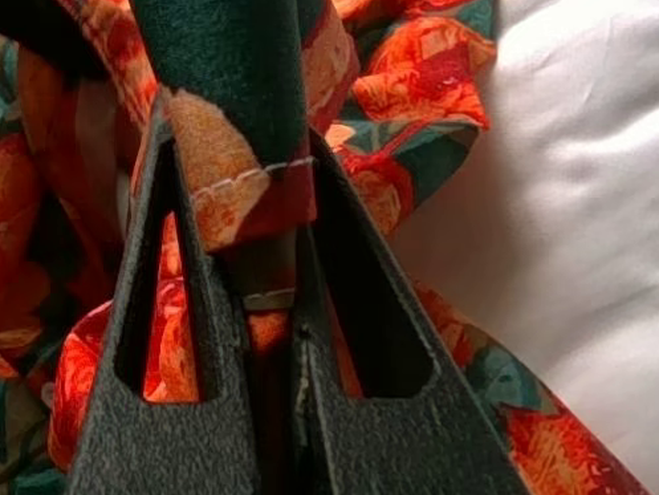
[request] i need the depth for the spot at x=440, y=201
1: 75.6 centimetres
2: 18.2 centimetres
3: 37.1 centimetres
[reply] 3
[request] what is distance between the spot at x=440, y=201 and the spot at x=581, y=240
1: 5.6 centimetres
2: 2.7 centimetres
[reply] 1
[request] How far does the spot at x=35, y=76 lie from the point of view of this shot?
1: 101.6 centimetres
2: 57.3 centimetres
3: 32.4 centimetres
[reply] 3
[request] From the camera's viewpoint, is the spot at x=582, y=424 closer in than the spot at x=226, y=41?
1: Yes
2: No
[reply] 2
